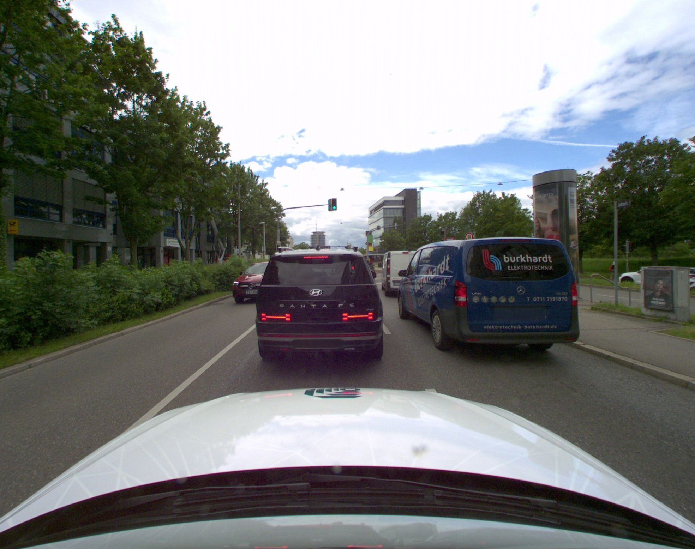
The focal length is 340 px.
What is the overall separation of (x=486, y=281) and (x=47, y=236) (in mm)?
22331

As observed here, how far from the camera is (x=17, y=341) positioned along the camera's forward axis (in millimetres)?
5965

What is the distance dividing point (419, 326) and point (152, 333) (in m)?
6.21

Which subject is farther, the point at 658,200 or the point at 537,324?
the point at 658,200

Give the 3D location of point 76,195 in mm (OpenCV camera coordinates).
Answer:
(-16716, -4777, 19868)

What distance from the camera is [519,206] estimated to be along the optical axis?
43392mm

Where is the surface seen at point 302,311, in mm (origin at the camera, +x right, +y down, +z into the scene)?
(-603, 467, 4502)

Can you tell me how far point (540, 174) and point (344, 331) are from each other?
1250 cm

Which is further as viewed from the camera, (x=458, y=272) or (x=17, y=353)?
(x=17, y=353)

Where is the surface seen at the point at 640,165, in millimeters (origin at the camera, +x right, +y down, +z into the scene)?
(29751, -11086, 36354)

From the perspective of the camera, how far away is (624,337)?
6.40m

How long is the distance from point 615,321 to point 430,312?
4.52 metres

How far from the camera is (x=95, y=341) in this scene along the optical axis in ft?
22.4

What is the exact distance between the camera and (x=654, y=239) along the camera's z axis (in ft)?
112

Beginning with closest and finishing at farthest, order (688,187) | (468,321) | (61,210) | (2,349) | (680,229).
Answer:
(468,321) → (2,349) → (61,210) → (688,187) → (680,229)

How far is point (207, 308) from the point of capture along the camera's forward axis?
39.6 feet

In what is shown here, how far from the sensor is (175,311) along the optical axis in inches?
429

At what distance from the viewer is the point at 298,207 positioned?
2788 cm

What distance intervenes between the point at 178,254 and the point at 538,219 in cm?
3188

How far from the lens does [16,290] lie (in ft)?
18.3

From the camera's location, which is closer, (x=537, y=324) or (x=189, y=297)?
(x=537, y=324)

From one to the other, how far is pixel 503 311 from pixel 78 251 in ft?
94.0

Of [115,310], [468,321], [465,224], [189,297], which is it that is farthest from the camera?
[465,224]
